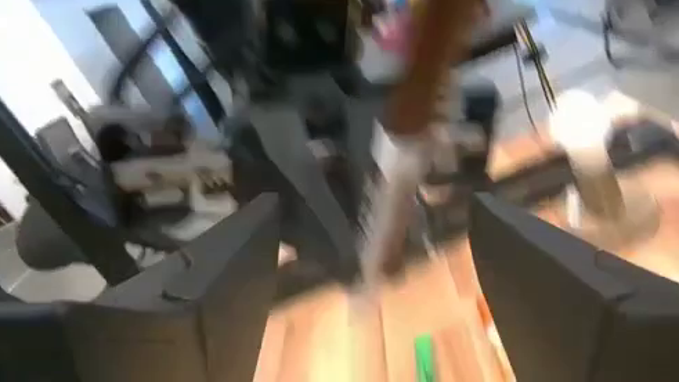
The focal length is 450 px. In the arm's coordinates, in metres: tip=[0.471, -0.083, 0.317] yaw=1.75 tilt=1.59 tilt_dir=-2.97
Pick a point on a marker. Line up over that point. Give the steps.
Marker: at (429, 50)
Where the gripper would land: below the image
Gap right in the image ≈ 0.023 m
Gap up in the image ≈ -0.013 m (measured in the arm's xy plane; from this camera angle, the point appears above the landing spot)
Image right, in the arm's axes = (cos(yaw), sin(yaw)) = (cos(1.75), sin(1.75)) = (-0.178, 0.984)
Image up, in the arm's axes = (-sin(yaw), cos(yaw)) = (-0.984, -0.178)
Move = gap right * image right + gap up * image up = 0.023 * (-0.178, 0.984) + (-0.013) * (-0.984, -0.178) = (0.009, 0.025) m
Goal = tip + move = (0.471, -0.083) + (0.009, 0.025) = (0.480, -0.058) m
Distance to move = sqrt(0.009^2 + 0.025^2) = 0.027 m
Lined up before moving (within 0.02 m)? 0.027 >= 0.02, so no
